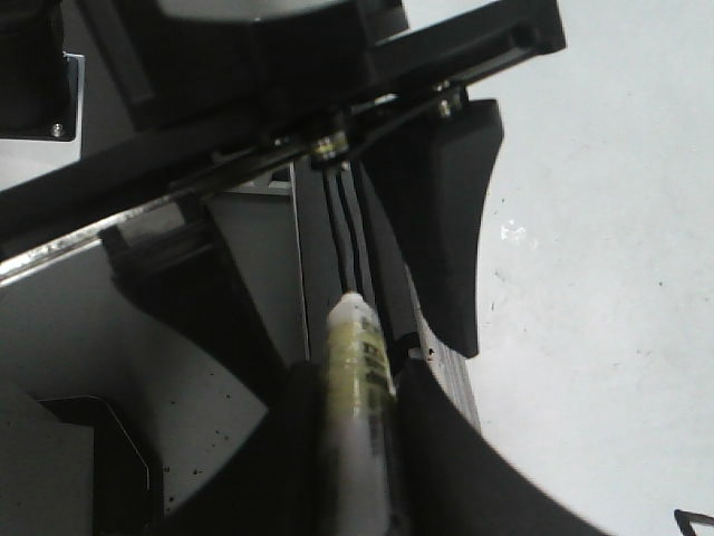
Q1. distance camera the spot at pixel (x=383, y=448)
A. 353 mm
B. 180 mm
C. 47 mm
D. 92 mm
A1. D

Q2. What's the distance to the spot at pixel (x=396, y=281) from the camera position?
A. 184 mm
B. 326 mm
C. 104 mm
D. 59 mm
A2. B

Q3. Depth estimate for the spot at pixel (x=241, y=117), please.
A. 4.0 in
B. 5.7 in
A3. A

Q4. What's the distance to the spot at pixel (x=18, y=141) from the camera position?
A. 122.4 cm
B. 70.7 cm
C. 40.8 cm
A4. C

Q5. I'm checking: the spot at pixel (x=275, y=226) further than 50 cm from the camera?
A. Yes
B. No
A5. A

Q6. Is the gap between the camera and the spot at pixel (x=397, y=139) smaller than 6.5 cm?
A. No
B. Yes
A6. A

